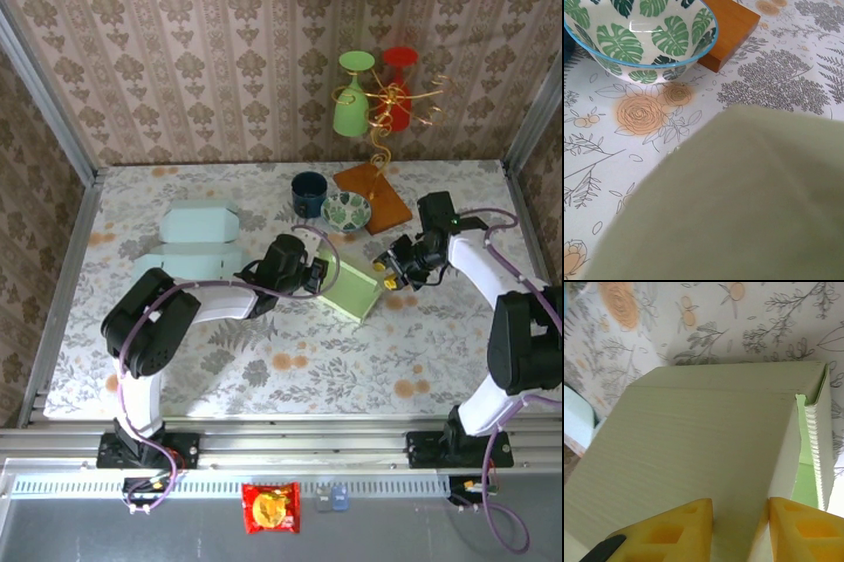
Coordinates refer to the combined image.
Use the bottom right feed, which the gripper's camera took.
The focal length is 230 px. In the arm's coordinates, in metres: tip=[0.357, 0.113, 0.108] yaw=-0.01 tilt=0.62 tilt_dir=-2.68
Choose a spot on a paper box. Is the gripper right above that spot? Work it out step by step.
Paper box: pixel (695, 439)
Where the gripper would land: (740, 508)
Gap right in the image: about -0.042 m
Gap up in the image: about 0.000 m
Image right, in the arm's axes = (cos(yaw), sin(yaw)) = (cos(-0.01), sin(-0.01)) = (1.000, -0.010)
Image up, in the arm's axes = (-sin(yaw), cos(yaw)) = (0.010, 1.000)
Move = gap right * image right + gap up * image up = -0.042 * (1.000, -0.010) + 0.000 * (0.010, 1.000) = (-0.042, 0.000) m
New position = tip + move = (0.357, 0.113) + (-0.042, 0.000) = (0.315, 0.113) m
Length of the move = sqrt((-0.042)^2 + 0.000^2) = 0.042 m
Lined up (within 0.02 m)? 0.042 >= 0.02, so no
